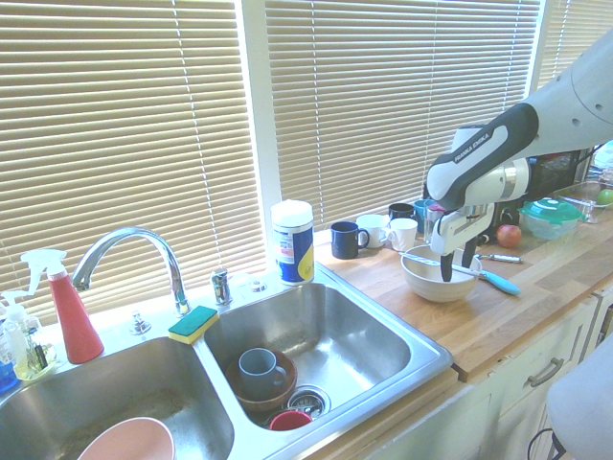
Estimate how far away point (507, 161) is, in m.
0.547
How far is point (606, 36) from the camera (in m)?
0.411
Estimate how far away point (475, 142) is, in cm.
57.5
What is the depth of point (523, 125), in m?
0.497
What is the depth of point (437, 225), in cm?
76.9
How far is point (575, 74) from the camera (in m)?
0.445
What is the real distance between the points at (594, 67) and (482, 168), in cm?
18.3
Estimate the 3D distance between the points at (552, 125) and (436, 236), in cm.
34.2
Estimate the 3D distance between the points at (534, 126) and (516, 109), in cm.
3.4
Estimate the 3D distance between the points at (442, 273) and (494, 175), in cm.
28.8
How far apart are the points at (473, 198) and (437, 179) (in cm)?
7.1
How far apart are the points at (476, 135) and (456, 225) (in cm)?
25.6
